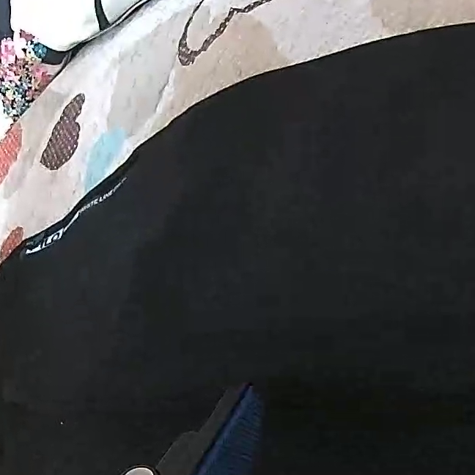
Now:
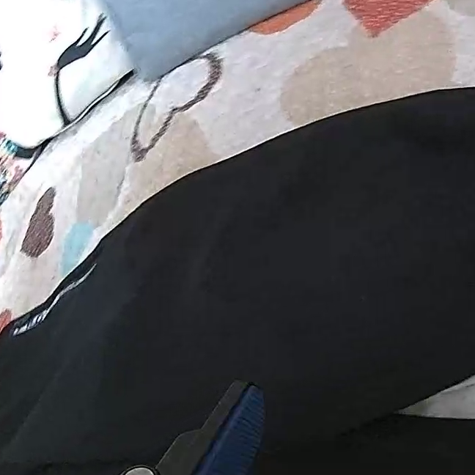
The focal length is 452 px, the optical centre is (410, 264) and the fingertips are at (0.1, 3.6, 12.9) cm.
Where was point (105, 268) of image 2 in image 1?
[136, 184]
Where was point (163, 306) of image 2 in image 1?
[204, 238]
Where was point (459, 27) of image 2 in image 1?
out of view
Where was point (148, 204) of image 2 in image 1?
[195, 111]
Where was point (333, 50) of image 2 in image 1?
out of view
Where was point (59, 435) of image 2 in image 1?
[70, 374]
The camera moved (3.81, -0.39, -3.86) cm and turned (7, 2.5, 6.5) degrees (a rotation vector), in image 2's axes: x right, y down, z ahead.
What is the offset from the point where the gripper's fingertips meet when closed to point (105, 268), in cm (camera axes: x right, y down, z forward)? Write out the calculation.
Same point in image 1: (136, 184)
Lens distortion: too large to triangulate
Depth by eye ≈ 25.5 cm
Right of the camera ≈ -20.6 cm
Down from the camera ≈ 0.3 cm
From the fingertips = (right, down, depth) − fingertips = (-20.6, 0.3, 25.5) − (0.1, 3.6, 12.9) = (-20.7, -3.3, 12.6) cm
If I closed now, would that point be between the fingertips? no
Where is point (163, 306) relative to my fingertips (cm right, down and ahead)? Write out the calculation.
Same point in image 1: (204, 238)
Lens distortion: too large to triangulate
Depth by eye ≈ 21.3 cm
Right of the camera ≈ -13.1 cm
Down from the camera ≈ 2.3 cm
From the fingertips = (right, down, depth) − fingertips = (-13.1, 2.3, 21.3) − (0.1, 3.6, 12.9) = (-13.2, -1.3, 8.4) cm
If I closed now, would that point be between the fingertips? no
